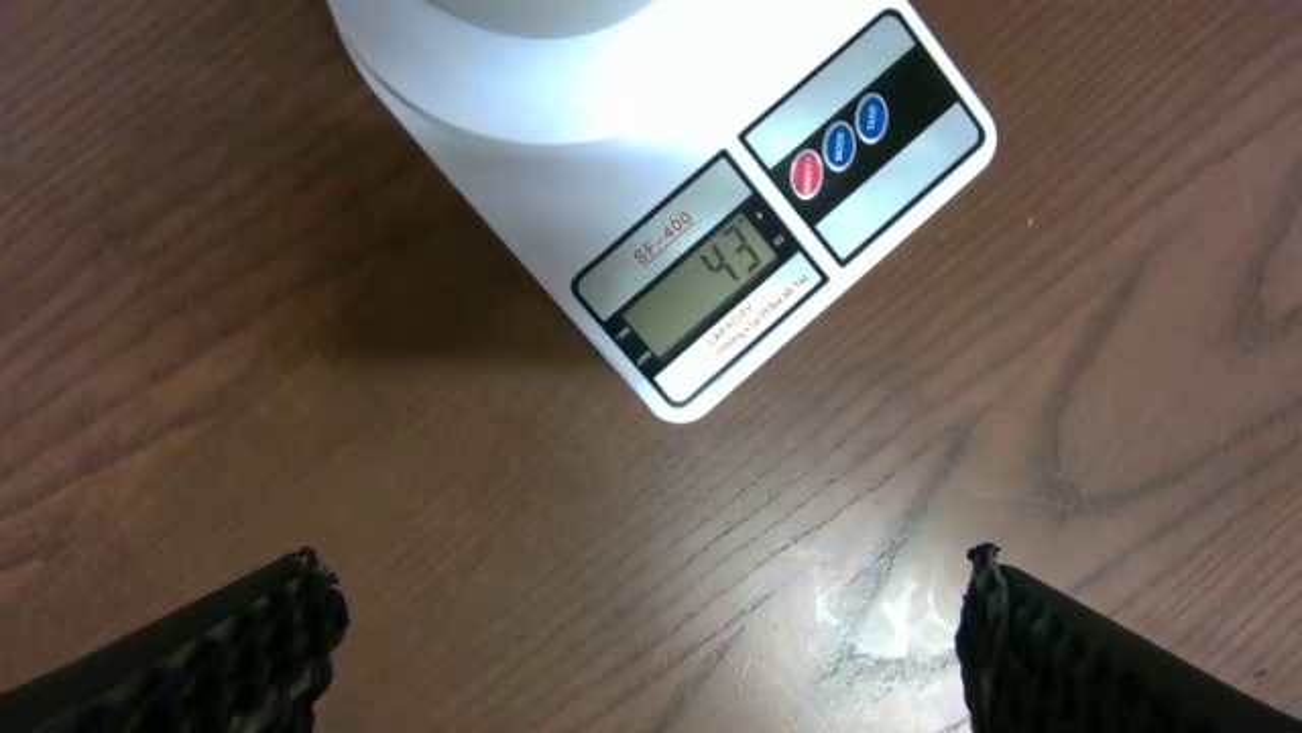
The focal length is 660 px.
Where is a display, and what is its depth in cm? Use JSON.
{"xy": [725, 263], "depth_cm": 21.7}
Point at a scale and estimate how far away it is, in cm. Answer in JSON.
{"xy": [702, 149], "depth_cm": 21.3}
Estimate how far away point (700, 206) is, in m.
0.214
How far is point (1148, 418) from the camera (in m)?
0.240
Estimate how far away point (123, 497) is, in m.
0.230
